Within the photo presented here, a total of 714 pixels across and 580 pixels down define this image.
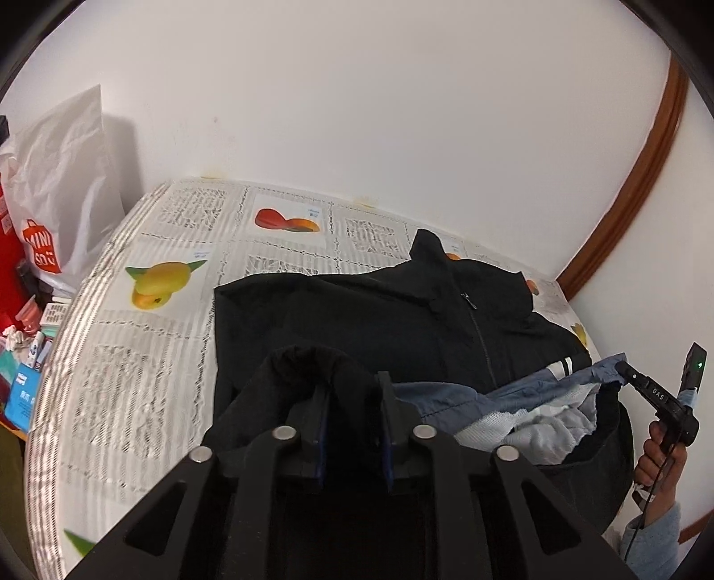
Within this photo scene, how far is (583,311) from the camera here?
22.02 inches

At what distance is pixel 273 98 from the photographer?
0.264m

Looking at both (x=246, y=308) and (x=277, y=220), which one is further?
(x=277, y=220)

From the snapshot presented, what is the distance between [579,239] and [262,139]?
2.411 feet

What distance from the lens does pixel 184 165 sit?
0.304 m

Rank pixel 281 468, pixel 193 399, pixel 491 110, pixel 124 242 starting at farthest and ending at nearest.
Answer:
pixel 491 110 → pixel 124 242 → pixel 193 399 → pixel 281 468

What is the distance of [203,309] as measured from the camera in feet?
0.644

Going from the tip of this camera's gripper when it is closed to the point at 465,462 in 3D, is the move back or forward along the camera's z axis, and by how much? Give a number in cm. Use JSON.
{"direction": "back", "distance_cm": 6.3}

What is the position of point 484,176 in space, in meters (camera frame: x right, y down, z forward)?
(0.222, -0.222, 0.384)

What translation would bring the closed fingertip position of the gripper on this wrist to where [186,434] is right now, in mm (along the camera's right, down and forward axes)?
(-102, 43, 5)

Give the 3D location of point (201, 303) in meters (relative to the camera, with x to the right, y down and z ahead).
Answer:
(-0.122, -0.005, 0.198)

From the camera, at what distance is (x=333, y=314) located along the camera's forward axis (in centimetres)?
24.4

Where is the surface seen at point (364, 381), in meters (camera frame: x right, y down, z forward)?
(0.005, 0.030, 0.110)

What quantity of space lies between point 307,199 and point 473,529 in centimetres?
38.9

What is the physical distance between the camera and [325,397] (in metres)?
0.099

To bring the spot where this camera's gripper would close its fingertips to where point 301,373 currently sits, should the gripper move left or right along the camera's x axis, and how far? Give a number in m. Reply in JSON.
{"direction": "left", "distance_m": 0.022}

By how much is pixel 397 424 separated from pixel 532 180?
1.705 feet

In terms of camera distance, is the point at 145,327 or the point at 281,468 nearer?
the point at 281,468

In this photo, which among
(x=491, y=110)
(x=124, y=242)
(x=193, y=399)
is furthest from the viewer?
(x=491, y=110)

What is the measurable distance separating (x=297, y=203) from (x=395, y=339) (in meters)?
0.226

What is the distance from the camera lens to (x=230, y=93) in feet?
0.799

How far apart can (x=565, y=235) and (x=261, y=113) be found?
67.0 cm

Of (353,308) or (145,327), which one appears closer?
(145,327)

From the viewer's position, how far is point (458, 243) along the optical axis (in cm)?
45.3

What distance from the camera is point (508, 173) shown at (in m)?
0.379

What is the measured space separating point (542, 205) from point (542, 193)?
31 millimetres

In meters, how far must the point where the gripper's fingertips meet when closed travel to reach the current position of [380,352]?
0.107
